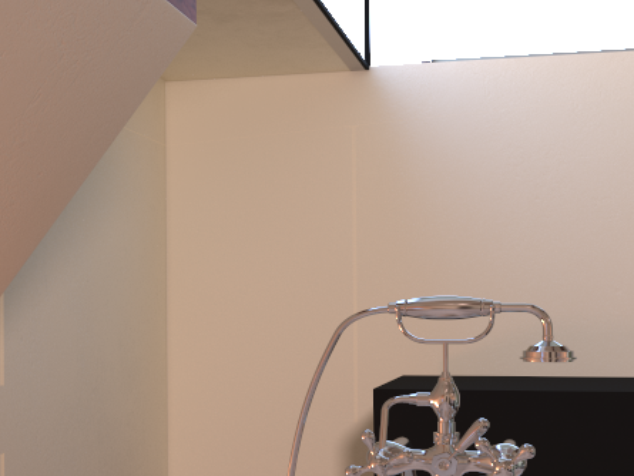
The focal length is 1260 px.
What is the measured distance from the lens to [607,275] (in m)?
4.67

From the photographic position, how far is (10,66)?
1916 mm

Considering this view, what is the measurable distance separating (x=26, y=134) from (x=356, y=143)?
2.83 metres

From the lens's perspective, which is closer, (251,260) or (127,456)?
(127,456)

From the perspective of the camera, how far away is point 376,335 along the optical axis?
480cm

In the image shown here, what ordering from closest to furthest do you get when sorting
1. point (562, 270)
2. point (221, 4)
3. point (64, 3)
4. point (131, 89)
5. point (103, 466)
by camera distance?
point (64, 3) → point (131, 89) → point (221, 4) → point (103, 466) → point (562, 270)

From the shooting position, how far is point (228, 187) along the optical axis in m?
4.94

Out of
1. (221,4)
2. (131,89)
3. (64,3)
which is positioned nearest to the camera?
(64,3)

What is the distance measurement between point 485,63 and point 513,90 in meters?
0.15

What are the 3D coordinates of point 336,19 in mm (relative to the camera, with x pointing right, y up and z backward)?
(64, 756, -4456)

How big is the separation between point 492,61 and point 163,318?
61.9 inches

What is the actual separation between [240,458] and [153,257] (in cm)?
85

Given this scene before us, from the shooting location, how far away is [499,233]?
474 centimetres

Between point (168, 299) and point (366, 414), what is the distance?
2.93 feet

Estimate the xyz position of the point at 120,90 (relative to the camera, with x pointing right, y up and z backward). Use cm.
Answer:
(-37, 27, -234)

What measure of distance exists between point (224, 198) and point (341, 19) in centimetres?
85

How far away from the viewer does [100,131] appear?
7.84ft

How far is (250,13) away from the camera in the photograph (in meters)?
3.92

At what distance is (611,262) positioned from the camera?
15.3 feet

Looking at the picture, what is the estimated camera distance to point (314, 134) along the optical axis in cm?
489

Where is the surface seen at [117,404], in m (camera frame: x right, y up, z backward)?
(-0.69, -0.58, -4.34)

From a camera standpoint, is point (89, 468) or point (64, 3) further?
point (89, 468)
